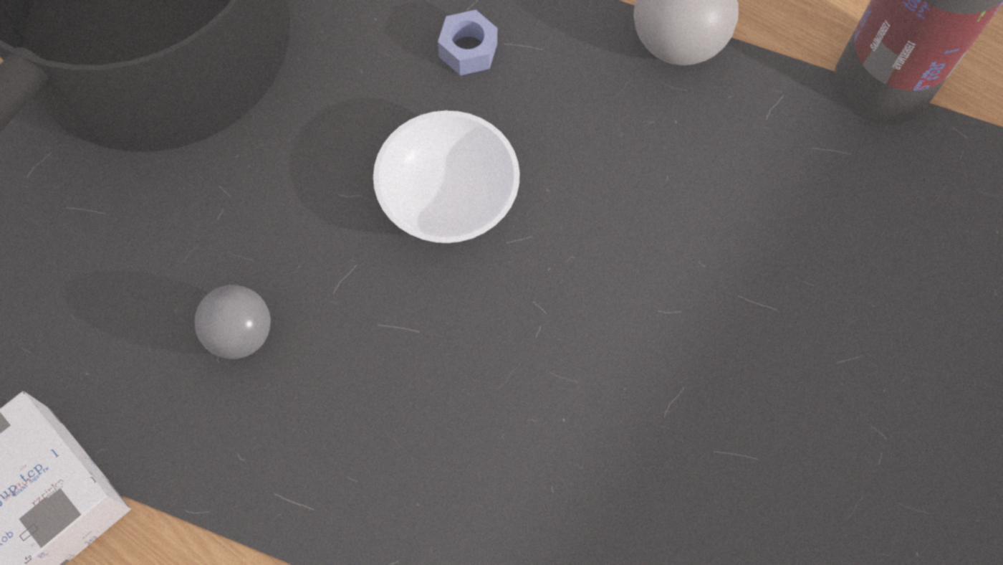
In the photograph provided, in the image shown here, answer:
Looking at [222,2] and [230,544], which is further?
[222,2]

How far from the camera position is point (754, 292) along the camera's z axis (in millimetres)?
633

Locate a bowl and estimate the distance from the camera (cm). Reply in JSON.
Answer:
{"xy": [446, 176], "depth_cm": 65.2}

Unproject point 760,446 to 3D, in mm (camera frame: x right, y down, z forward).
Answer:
(140, 88, 602)

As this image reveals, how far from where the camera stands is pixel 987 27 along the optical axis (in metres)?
0.699

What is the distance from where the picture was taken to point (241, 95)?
651 mm

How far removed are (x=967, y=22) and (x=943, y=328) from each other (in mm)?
168

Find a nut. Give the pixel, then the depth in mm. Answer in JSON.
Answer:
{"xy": [468, 29], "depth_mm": 683}

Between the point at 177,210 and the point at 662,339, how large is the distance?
0.289 metres

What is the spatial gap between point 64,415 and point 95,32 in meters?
0.239

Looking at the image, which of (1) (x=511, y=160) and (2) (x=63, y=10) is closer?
(1) (x=511, y=160)

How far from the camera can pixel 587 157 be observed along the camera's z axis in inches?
26.07

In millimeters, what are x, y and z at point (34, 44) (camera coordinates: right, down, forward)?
(-285, -145, 680)

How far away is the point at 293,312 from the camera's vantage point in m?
0.626

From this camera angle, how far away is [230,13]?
1.924 ft

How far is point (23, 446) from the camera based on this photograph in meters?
0.556

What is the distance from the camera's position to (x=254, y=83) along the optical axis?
65.5 cm

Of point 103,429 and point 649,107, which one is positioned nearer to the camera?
point 103,429

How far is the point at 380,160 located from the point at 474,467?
18.0cm
